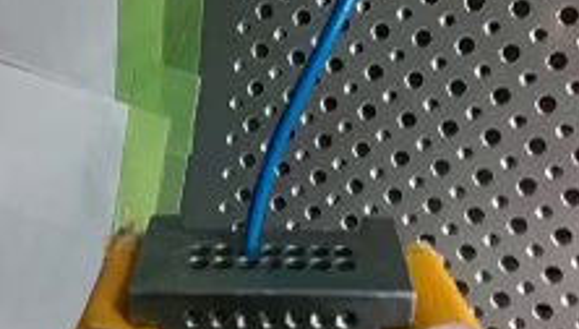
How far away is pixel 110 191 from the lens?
1.504 ft

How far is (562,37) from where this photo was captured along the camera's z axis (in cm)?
35.2

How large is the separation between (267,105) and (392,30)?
0.077 meters

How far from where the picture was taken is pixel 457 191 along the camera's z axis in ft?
1.272

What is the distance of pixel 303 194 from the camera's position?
1.363 feet

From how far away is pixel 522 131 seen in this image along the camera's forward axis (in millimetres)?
369

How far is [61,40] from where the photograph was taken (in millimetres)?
440

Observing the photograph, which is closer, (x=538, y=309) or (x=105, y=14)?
(x=538, y=309)

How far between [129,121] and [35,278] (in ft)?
0.455

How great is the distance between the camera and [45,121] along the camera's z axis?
46.2 cm

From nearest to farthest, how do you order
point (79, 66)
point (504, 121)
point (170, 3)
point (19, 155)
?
point (504, 121) → point (170, 3) → point (79, 66) → point (19, 155)

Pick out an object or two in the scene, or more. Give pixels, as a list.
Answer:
- connector (275, 278)
- blue cable (332, 40)

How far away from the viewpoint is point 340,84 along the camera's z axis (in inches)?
15.42

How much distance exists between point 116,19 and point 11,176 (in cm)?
13.3

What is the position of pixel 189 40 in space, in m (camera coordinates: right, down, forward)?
(-0.053, -0.066, 0.412)

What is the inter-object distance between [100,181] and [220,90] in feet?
0.329

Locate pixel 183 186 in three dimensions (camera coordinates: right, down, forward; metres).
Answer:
(-0.059, 0.012, 0.439)

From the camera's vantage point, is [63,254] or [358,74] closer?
[358,74]
